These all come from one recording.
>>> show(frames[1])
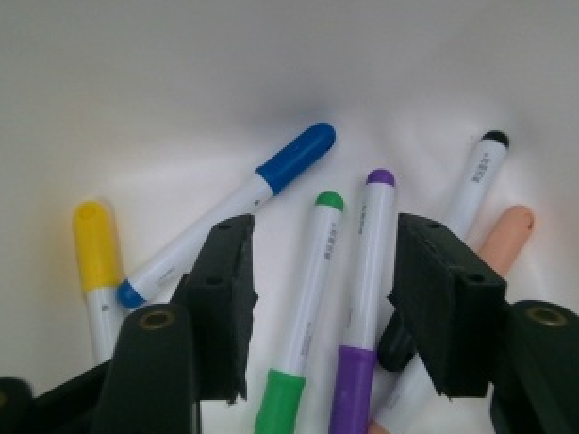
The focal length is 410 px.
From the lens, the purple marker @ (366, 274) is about 7.8 in away.
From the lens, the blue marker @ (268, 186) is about 8.0 in away.
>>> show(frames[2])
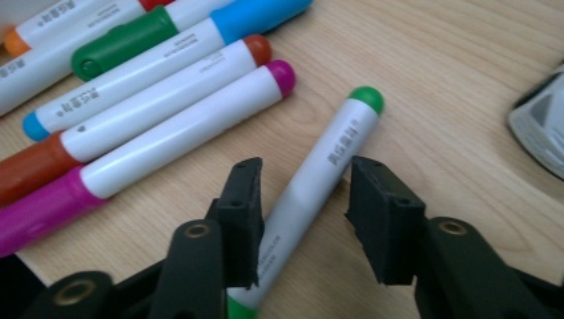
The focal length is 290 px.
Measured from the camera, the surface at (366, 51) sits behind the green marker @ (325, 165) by 0.9 in.
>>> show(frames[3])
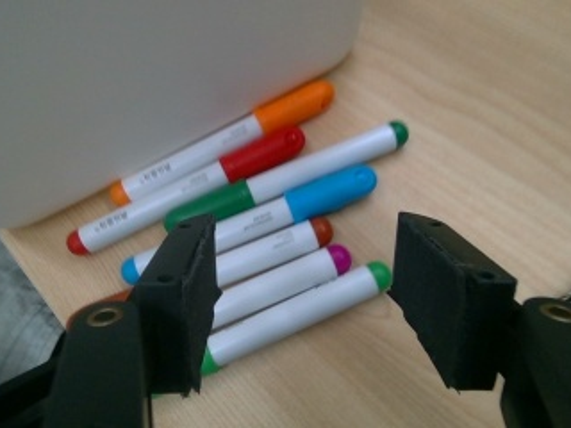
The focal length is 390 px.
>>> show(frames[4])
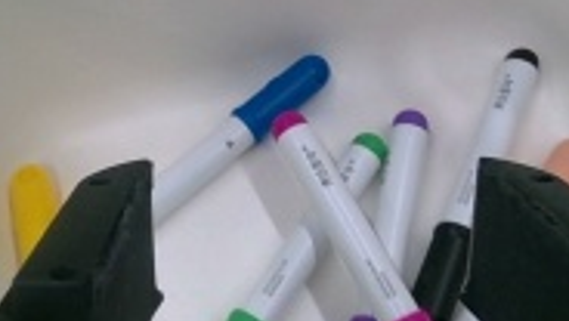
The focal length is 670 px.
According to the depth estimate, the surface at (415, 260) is 10.3 in from the camera.
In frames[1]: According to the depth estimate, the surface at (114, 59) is 6.0 in from the camera.
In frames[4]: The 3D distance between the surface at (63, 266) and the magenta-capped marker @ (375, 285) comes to 6.9 in.
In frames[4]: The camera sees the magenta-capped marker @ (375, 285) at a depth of 9.3 in.
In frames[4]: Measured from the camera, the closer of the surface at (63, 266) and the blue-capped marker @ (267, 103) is the surface at (63, 266).
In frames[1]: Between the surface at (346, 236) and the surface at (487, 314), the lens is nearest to the surface at (487, 314).
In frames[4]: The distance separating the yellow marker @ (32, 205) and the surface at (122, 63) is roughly 2.6 in.
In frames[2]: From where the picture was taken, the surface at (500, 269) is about 2.1 in away.
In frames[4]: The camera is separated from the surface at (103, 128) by 11.0 in.
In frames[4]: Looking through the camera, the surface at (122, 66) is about 10.4 in away.
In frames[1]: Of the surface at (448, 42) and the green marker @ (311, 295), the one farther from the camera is the green marker @ (311, 295).
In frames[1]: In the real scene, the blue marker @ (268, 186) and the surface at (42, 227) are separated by 4.1 in, point to point.
